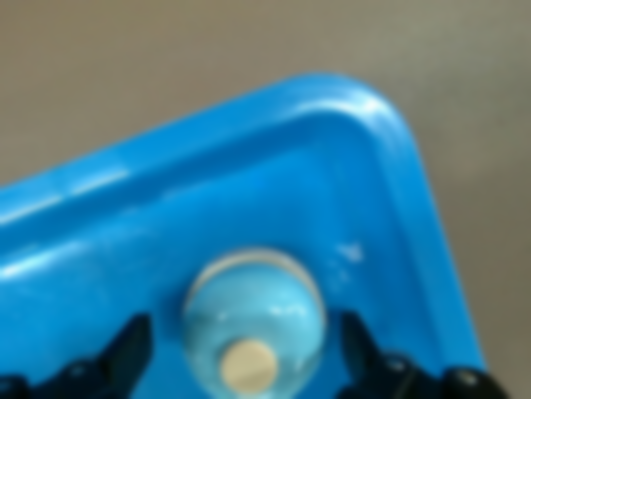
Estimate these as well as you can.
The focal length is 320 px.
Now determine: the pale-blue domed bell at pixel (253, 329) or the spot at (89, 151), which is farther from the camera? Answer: The spot at (89, 151).
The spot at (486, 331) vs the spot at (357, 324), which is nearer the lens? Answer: The spot at (357, 324).
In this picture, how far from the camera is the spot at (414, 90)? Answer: About 0.144 metres.
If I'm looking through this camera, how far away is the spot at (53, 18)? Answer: About 0.144 metres.
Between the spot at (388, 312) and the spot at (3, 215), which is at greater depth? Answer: The spot at (388, 312).
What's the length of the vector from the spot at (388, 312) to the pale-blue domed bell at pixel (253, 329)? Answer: About 0.068 metres.
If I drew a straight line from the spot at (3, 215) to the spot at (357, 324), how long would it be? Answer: About 0.142 metres.
